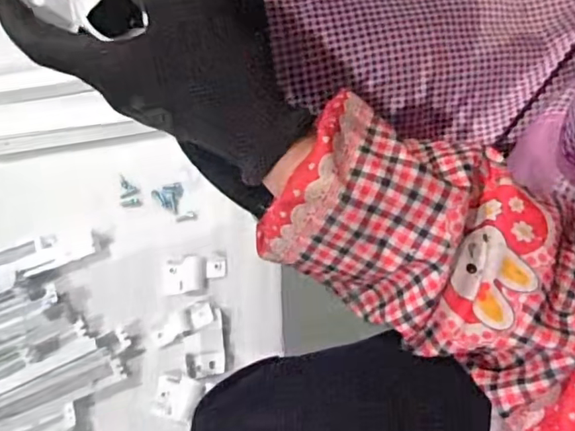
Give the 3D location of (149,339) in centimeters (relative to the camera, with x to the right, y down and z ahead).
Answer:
(-18.5, 16.7, 72.1)

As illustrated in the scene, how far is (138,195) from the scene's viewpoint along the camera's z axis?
0.814 meters

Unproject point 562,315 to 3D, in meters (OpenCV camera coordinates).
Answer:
(0.127, 0.047, 0.238)

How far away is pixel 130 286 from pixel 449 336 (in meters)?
0.587

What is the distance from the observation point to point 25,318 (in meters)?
0.711

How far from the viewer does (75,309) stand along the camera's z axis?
29.20 inches

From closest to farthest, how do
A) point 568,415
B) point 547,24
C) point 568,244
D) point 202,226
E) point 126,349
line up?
1. point 568,415
2. point 568,244
3. point 547,24
4. point 126,349
5. point 202,226

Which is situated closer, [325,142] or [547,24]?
[325,142]

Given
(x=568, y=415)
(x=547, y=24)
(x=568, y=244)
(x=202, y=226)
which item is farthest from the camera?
(x=202, y=226)

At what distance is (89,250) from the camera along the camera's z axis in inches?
30.57

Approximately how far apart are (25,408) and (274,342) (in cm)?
32.3

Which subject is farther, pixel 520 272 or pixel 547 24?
pixel 547 24

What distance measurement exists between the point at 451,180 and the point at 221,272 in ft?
1.798

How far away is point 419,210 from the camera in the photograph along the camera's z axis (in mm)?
237

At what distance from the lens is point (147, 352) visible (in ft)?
2.347

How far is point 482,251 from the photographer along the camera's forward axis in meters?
0.252

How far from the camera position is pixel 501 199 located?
0.250 m

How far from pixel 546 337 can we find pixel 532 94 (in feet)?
0.692

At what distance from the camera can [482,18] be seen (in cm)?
38.0

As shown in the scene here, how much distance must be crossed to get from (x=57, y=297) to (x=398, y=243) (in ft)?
2.056

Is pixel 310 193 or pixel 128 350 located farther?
pixel 128 350

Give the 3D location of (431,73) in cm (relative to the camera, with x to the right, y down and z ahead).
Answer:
(10.2, -10.2, 37.1)

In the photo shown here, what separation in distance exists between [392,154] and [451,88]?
163 millimetres
